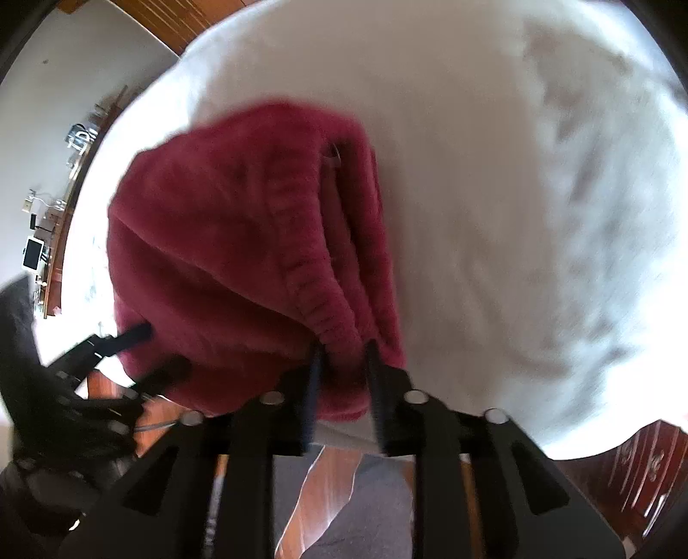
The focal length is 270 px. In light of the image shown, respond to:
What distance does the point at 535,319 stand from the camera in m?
0.170

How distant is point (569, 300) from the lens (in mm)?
149

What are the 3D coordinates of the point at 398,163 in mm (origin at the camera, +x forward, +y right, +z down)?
(204, 46, -97)

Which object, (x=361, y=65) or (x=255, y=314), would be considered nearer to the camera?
(x=255, y=314)

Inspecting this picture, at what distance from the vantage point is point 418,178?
19.7cm

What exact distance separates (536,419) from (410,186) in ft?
0.752

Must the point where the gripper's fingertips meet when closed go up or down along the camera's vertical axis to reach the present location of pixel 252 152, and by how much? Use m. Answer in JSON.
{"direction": "up", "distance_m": 0.102}

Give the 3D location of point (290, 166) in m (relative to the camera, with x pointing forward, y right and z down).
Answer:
(0.117, -0.025, -0.054)

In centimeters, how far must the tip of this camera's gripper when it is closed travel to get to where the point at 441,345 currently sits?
9.7

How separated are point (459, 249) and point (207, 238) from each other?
6.69 inches

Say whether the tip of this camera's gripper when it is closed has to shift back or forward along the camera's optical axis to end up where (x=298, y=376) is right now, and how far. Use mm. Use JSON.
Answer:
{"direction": "back", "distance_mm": 34}

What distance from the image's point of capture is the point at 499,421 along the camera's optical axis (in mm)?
68

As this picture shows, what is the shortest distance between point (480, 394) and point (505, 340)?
0.156ft

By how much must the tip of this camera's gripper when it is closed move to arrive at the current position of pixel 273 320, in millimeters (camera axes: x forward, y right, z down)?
(13, -39, -15)

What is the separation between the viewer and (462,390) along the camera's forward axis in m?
0.186

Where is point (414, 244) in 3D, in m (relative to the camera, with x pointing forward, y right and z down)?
(0.196, 0.054, -0.027)

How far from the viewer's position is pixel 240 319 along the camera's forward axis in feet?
0.477

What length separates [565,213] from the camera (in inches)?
5.49

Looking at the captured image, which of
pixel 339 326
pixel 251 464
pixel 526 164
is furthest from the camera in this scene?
pixel 526 164

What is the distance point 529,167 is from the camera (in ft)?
0.502

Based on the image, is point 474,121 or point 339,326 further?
point 474,121

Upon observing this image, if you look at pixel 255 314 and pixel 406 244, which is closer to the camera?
pixel 255 314

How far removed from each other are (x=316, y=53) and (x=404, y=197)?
9.76 inches

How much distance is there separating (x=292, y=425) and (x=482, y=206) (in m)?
0.189

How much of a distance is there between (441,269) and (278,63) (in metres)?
0.342

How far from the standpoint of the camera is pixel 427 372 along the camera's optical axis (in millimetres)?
193

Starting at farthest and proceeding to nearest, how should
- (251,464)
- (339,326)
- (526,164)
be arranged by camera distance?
(526,164)
(339,326)
(251,464)
